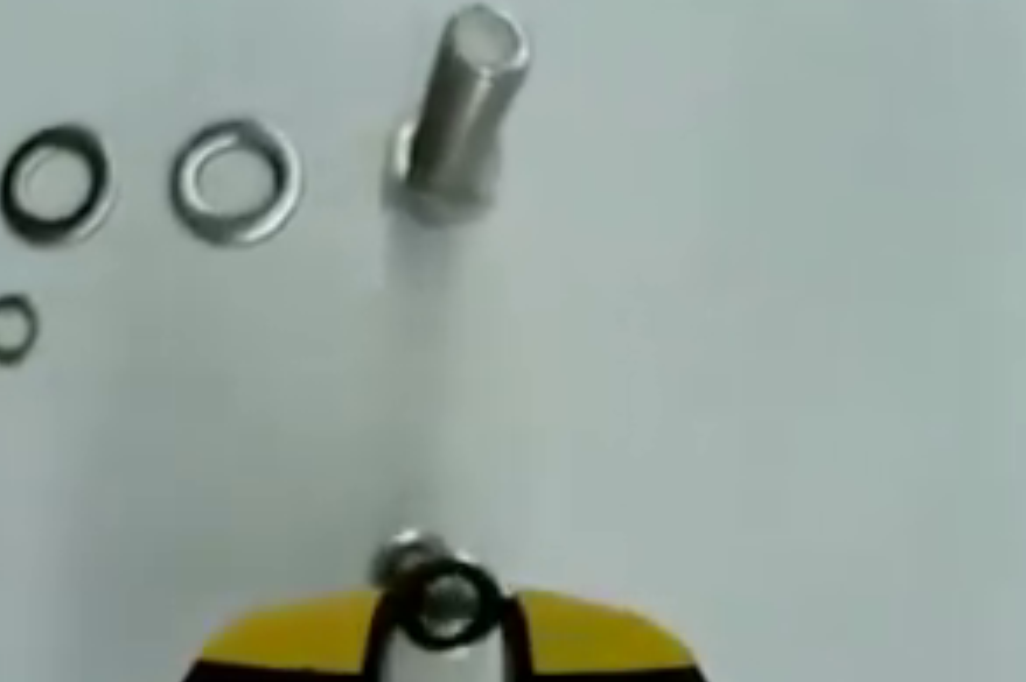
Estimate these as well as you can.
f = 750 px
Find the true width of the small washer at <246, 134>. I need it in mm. 35 mm
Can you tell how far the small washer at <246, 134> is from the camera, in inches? 7.9 in
